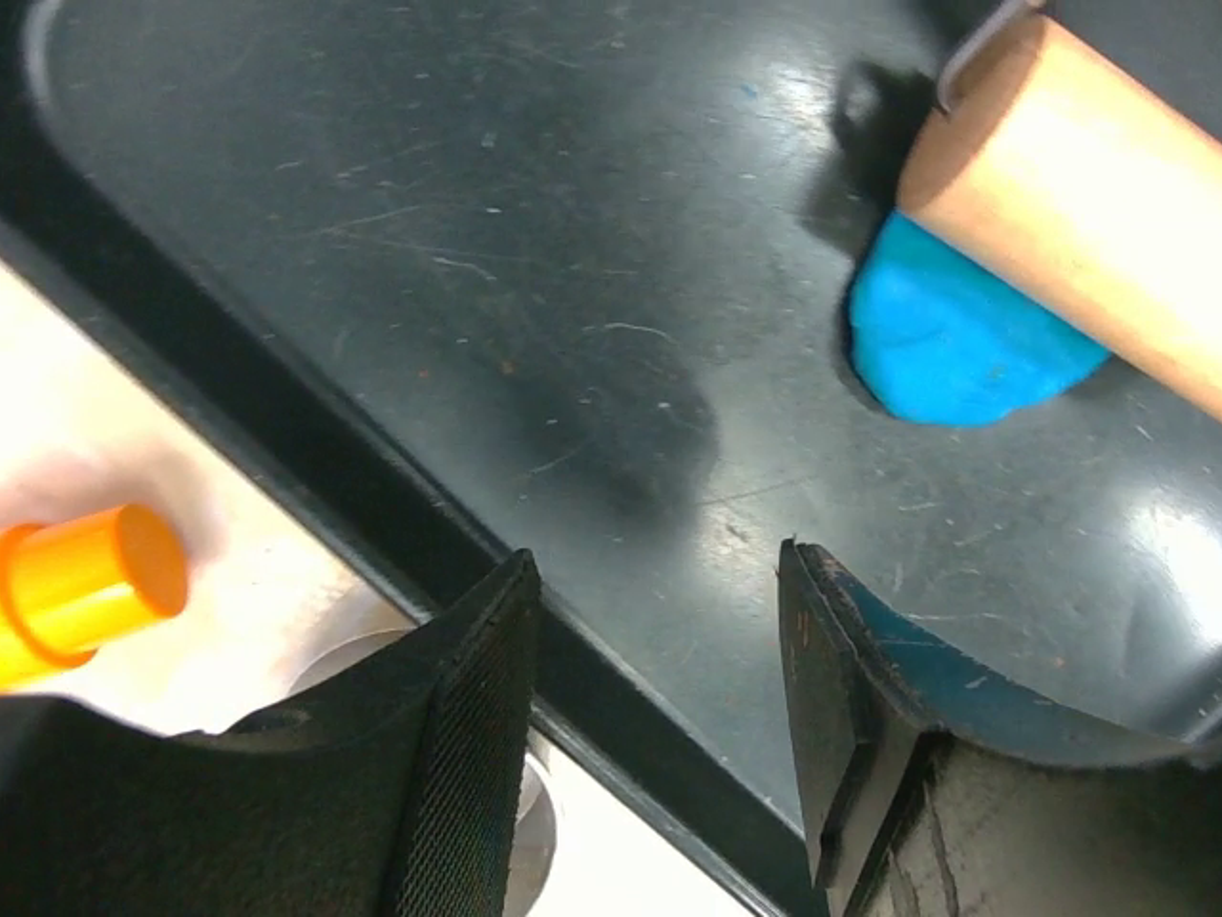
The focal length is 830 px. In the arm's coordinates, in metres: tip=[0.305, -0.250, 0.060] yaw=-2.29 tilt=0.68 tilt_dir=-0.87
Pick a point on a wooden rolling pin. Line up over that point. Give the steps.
Wooden rolling pin: at (1070, 182)
Going straight down, the gripper lands at: (646, 504)
Error right in the image ≈ 0.067 m
Error up in the image ≈ 0.068 m
Image right, in the arm's axes = (cos(yaw), sin(yaw)) = (cos(-2.29), sin(-2.29)) = (-0.659, -0.752)
Image up, in the arm's axes = (-sin(yaw), cos(yaw)) = (0.752, -0.659)
Move = error right · image right + error up · image up = 0.067 · (-0.659, -0.752) + 0.068 · (0.752, -0.659) = (0.007, -0.095) m
Target = tip + move = (0.305, -0.250) + (0.007, -0.095) = (0.312, -0.345) m
Length of the move = √(0.007² + (-0.095)²) = 0.095 m
Lined up to begin with (within 0.02 m)? 0.095 ≥ 0.02, so no
